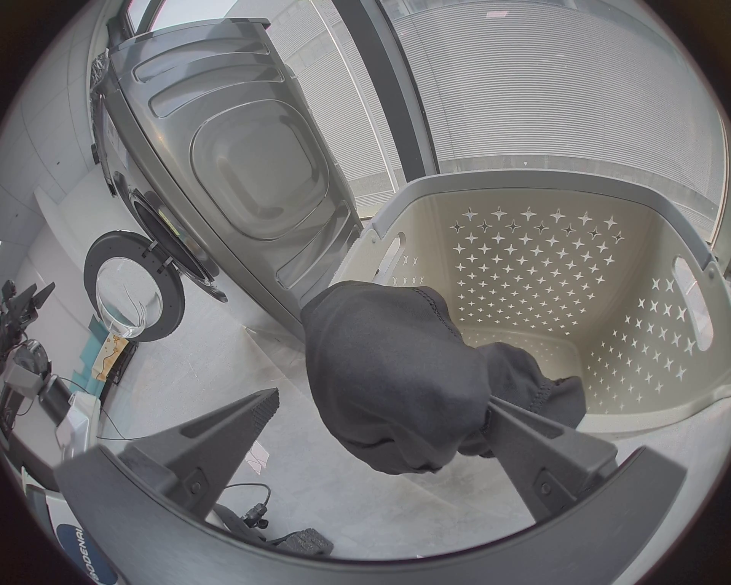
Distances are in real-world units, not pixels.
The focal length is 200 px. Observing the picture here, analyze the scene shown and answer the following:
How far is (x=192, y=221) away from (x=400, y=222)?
298 mm

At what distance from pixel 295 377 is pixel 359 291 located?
1.731 ft

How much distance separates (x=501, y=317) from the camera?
1.229 feet

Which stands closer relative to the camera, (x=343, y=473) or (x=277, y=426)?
(x=343, y=473)

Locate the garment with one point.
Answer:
(396,374)

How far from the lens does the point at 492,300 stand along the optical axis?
1.153 ft

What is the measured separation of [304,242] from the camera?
1.342ft

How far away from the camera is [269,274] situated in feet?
1.132

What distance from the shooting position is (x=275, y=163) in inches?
12.64

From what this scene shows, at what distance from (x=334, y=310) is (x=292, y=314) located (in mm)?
317

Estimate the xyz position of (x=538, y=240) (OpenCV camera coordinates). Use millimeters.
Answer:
(243, -73, 219)

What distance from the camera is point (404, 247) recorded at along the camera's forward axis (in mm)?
261

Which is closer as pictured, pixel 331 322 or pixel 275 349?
pixel 331 322

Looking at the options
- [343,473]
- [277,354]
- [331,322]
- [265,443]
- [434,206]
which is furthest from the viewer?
[277,354]

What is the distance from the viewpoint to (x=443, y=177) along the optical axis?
0.226 metres

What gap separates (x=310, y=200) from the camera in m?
0.409

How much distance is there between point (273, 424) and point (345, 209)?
629 mm

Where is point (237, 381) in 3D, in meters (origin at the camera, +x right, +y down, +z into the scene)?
(-0.474, 0.327, 0.610)
